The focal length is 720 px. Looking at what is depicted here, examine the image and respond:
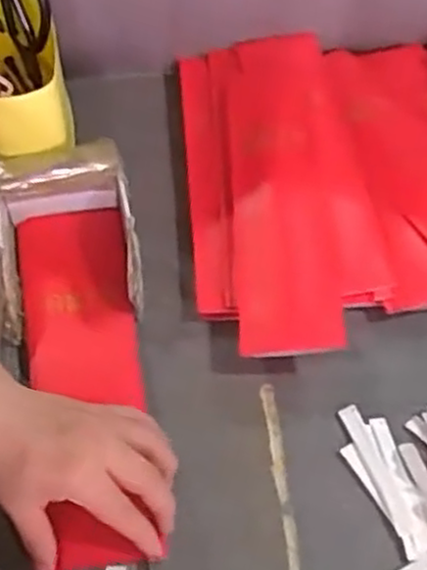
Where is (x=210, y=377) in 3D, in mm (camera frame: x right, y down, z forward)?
(-3, 69, 536)

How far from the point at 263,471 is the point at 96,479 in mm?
131

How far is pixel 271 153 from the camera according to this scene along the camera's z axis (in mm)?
612

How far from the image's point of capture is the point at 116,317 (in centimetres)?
54.2

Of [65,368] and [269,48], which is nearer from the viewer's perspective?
[65,368]

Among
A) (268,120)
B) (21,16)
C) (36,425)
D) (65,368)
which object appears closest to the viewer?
(36,425)

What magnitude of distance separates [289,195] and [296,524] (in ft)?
0.843

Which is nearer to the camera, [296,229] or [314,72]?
[296,229]

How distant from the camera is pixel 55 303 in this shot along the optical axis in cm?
55.2

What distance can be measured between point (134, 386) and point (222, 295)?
0.100 metres

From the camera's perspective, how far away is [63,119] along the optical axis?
55.5 centimetres

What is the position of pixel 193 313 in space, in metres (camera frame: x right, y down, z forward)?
(-0.016, 0.023, 0.570)

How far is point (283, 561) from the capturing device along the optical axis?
0.466 metres

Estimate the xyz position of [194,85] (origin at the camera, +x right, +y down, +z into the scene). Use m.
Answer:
(-0.018, -0.186, 0.675)

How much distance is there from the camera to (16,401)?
1.406ft

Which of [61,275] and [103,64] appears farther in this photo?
[103,64]

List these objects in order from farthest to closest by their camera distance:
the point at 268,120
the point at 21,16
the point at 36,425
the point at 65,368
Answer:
the point at 268,120 → the point at 21,16 → the point at 65,368 → the point at 36,425

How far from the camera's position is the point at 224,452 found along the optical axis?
49.8 cm

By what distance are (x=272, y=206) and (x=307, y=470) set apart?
0.211 meters

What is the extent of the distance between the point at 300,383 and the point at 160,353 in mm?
107

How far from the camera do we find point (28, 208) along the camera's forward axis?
58.3 centimetres

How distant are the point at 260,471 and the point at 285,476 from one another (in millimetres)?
18

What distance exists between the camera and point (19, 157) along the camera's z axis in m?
0.569
